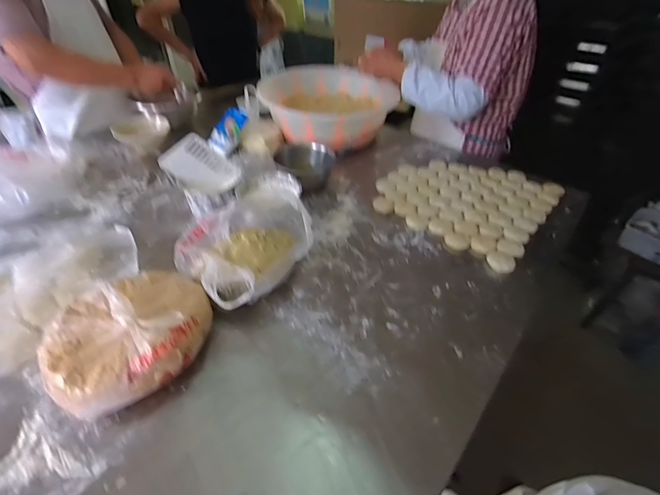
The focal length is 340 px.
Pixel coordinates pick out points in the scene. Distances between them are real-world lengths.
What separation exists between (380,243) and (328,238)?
12.4 cm

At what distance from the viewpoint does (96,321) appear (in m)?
0.512

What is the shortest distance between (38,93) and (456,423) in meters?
1.455

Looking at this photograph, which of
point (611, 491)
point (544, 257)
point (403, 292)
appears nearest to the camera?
point (611, 491)

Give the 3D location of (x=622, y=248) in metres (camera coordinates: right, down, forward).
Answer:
(1.133, 0.004, 1.315)

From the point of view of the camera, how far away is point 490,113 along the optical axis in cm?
109.5

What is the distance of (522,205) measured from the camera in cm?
90.4

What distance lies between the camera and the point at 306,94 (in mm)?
1293

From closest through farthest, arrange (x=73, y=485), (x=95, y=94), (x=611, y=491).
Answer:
(x=611, y=491)
(x=73, y=485)
(x=95, y=94)

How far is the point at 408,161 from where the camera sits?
1.083 metres

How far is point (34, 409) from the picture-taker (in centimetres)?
51.2

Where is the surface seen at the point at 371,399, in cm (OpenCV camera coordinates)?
(6.6, 24.3, 54.2)

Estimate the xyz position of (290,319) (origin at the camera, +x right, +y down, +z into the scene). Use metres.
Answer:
(-0.075, 0.137, 0.643)

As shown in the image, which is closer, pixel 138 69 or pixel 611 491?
pixel 611 491

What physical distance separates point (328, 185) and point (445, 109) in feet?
1.435

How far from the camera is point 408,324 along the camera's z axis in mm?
643

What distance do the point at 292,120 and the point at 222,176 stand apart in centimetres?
30.7

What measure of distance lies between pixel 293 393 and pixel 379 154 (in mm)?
826

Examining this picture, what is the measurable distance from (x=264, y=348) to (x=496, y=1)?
1.059m

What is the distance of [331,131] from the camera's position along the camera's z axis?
104.5 centimetres

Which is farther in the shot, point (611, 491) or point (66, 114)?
point (66, 114)

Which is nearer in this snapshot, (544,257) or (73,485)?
(73,485)

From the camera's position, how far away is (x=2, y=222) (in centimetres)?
81.9
